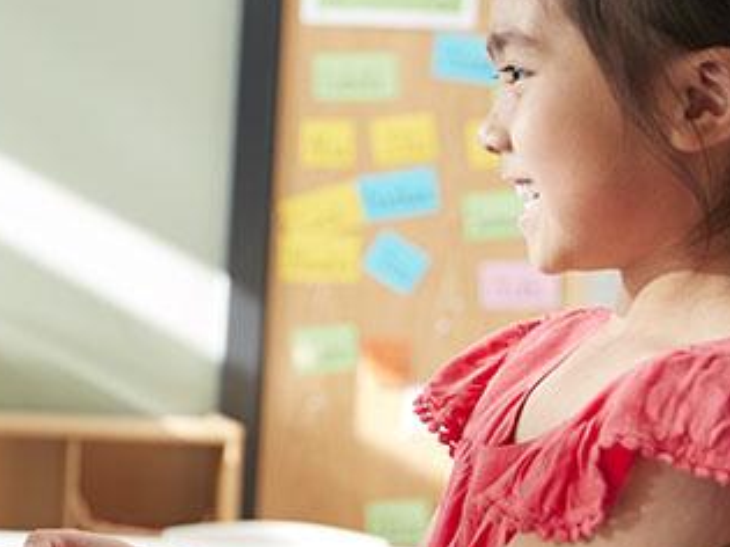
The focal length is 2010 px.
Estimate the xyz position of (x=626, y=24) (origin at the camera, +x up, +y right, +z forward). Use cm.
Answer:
(14, 14, 115)

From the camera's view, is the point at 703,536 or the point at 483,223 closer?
the point at 703,536

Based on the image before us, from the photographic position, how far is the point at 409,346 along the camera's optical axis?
12.5 ft

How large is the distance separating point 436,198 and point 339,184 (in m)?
0.18

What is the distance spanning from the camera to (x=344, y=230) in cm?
376

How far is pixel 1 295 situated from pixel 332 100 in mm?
706

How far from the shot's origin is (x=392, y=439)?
151 inches

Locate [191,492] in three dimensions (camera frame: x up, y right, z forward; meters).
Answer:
(-0.42, -0.33, 3.83)

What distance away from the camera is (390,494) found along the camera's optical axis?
12.6 feet

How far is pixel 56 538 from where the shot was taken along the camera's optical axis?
4.01 ft

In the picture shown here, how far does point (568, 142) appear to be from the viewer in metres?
1.16

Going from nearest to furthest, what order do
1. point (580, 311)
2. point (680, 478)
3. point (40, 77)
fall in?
1. point (680, 478)
2. point (580, 311)
3. point (40, 77)

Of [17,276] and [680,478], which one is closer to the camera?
[680,478]

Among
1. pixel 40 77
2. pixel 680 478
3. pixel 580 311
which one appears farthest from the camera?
pixel 40 77

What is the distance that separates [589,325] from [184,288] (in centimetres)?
246

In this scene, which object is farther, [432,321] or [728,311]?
[432,321]

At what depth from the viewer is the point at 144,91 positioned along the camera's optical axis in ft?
12.1

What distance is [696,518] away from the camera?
3.62ft

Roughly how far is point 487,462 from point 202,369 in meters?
2.59

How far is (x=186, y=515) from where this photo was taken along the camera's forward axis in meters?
3.83

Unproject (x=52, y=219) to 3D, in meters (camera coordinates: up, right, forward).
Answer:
(0.10, -0.57, 3.68)

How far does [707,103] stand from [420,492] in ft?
8.98

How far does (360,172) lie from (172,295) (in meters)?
0.41
